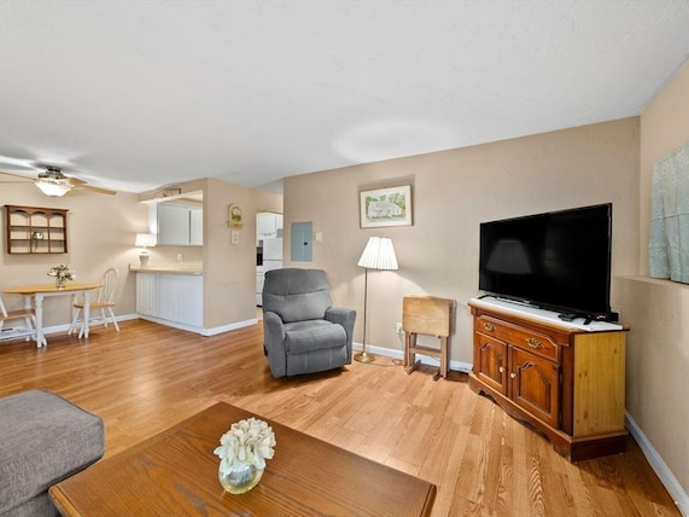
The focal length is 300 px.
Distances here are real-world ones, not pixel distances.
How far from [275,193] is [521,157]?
378cm

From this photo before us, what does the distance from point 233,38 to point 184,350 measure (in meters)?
3.29

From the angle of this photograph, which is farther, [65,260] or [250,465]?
[65,260]

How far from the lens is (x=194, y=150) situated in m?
3.01

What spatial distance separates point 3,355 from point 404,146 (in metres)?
4.84

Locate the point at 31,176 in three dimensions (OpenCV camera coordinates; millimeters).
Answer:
(-4034, -1053, 3866)

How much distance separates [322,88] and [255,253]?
335 centimetres

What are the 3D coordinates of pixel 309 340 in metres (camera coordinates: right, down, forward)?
(-0.31, 0.72, 2.65)

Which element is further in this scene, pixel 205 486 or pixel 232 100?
pixel 232 100

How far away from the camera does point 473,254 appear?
2.84m

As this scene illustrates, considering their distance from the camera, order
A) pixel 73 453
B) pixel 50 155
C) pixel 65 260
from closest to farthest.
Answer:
pixel 73 453 → pixel 50 155 → pixel 65 260

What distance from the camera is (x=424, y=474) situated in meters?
1.58

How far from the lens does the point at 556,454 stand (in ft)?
5.68

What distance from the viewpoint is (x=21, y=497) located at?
1.02 m

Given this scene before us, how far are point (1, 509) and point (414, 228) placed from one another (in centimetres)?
309

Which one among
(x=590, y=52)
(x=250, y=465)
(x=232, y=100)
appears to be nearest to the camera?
(x=250, y=465)

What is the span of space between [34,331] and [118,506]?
4536 mm

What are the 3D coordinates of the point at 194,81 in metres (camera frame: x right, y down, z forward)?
(-0.91, -1.07, 1.81)

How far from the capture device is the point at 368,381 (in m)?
2.71

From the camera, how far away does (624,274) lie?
87.7 inches

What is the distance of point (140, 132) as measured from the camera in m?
2.57

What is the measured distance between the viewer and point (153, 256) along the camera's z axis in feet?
17.5

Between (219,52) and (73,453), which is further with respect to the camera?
(219,52)
